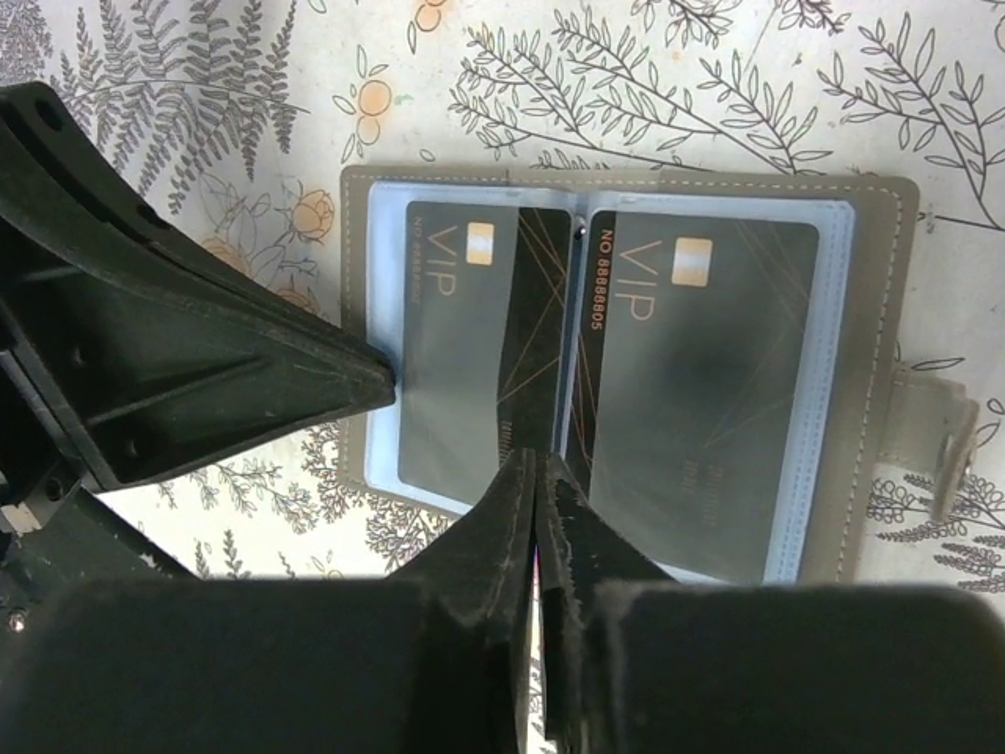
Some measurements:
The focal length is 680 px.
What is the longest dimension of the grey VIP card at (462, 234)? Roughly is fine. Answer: Somewhere around 3 in.
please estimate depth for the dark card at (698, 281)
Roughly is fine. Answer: Somewhere near 6 in.
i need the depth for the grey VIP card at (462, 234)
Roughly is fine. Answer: Roughly 7 in from the viewpoint.
